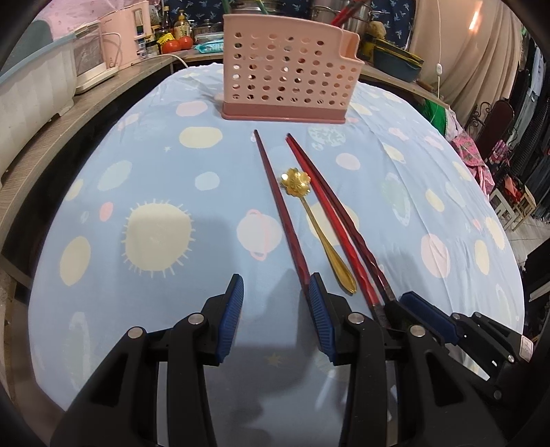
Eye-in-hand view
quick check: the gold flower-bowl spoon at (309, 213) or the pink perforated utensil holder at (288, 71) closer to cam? The gold flower-bowl spoon is the nearer one.
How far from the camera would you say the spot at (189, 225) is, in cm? I'd say 15.8 centimetres.
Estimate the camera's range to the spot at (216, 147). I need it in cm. It's 21.7 centimetres away.
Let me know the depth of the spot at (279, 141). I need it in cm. The depth is 23.4 centimetres.
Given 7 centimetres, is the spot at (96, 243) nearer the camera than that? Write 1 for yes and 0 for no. 0
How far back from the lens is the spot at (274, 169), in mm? The depth is 205 millimetres.
